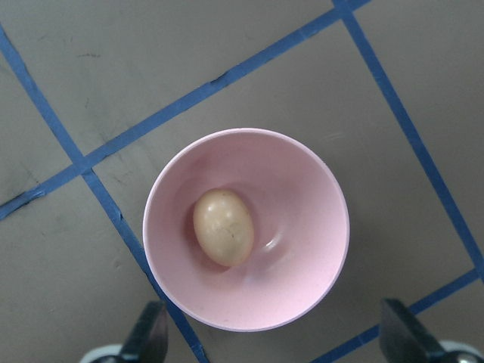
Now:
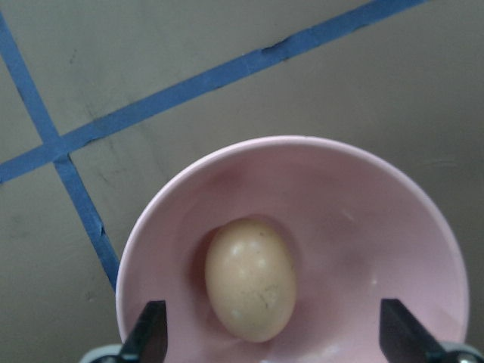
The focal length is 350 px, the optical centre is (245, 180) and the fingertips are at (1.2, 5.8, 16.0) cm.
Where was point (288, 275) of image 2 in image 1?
[245, 217]
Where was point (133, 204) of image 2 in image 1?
[140, 195]
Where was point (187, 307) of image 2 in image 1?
[186, 256]
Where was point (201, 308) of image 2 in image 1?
[196, 254]
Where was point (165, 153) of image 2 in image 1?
[157, 157]
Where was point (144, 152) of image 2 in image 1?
[143, 158]
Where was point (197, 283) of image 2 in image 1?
[190, 238]
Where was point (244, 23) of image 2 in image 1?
[196, 67]
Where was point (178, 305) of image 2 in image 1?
[181, 255]
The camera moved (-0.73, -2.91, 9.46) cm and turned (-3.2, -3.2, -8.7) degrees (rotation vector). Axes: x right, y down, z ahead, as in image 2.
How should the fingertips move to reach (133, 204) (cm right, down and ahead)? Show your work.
Same point in image 1: (140, 195)
Lens distortion: small
Without the rotation = (140, 195) rotated by (3.2, 3.2, 8.7) degrees = (161, 161)
Disparity in y = 161 - 204 = -43 px
Pixels from centre = 161 - 180 = -19 px
Depth = (focal length × move down - pixels from centre × move ahead) / disparity = (350 × (-2.91) - (-19) × 9.46) / (-43) = (-1018.5 - (-179.74)) / (-43) = -838.76 / (-43) = 19.5 cm
Right of the camera = (x - centre x) × depth / focal length = (133 - 245) × 19.5 / 350 = -6.2 cm
Down from the camera = (y - centre y) × depth / focal length = (204 - 180) × 19.5 / 350 = 1.3 cm
Offset = (right, down, depth) - fingertips = (-6.2, 1.3, 19.5) - (1.2, 5.8, 16.0) = (-7.4, -4.5, 3.5) cm
Would the fingertips close on that exact spot? no
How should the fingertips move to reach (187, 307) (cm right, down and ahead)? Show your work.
Same point in image 1: (186, 256)
Lens distortion: small
Without the rotation = (186, 256) rotated by (3.2, 3.2, 8.7) degrees = (197, 227)
Disparity in y = 227 - 307 = -80 px
Pixels from centre = 227 - 180 = 47 px
Depth = (focal length × move down - pixels from centre × move ahead) / disparity = (350 × (-2.91) - 47 × 9.46) / (-80) = (-1018.5 - 444.62) / (-80) = -1463.12 / (-80) = 18.3 cm
Right of the camera = (x - centre x) × depth / focal length = (187 - 245) × 18.3 / 350 = -3.0 cm
Down from the camera = (y - centre y) × depth / focal length = (307 - 180) × 18.3 / 350 = 6.6 cm
Offset = (right, down, depth) - fingertips = (-3.0, 6.6, 18.3) - (1.2, 5.8, 16.0) = (-4.2, 0.8, 2.3) cm
Would the fingertips close on that exact spot? no
